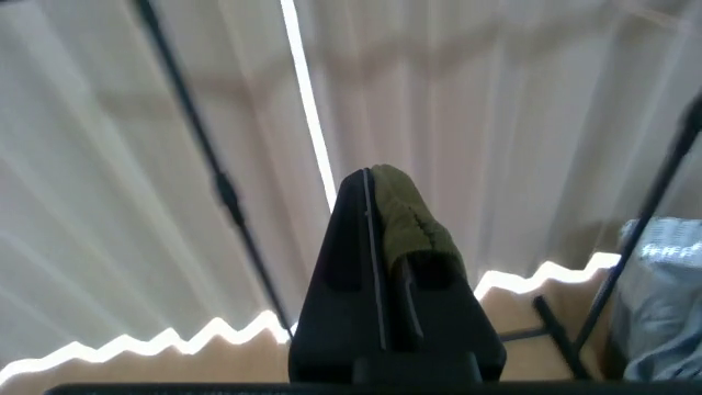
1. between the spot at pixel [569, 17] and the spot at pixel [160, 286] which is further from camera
The spot at pixel [160, 286]
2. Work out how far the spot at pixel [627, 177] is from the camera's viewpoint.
94.4 centimetres
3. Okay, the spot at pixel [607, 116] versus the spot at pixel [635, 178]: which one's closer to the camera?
The spot at pixel [607, 116]
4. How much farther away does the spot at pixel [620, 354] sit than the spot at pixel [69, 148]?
11.6 centimetres
